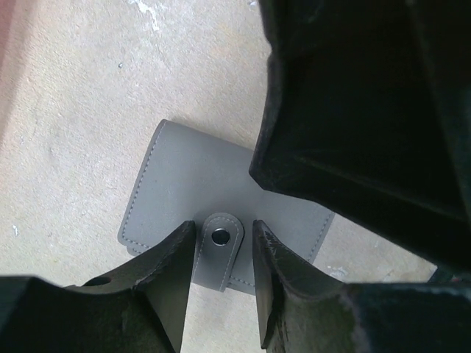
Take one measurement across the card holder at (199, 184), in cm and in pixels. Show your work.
Actual span ≈ 10.5 cm
Opposite edges: (136, 181), (317, 254)
Span in pixels = √((317 - 136)² + (254 - 181)²) = 195 px
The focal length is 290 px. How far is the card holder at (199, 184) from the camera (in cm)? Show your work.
Distance from the camera = focal length · actual span / span in pixels = 290 · 10.5 / 195 = 15.6 cm
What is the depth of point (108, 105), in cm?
16.1
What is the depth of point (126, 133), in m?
0.163
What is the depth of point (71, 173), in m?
0.166
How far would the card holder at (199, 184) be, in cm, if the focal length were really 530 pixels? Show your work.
Distance from the camera = focal length · actual span / span in pixels = 530 · 10.5 / 195 = 28.5 cm
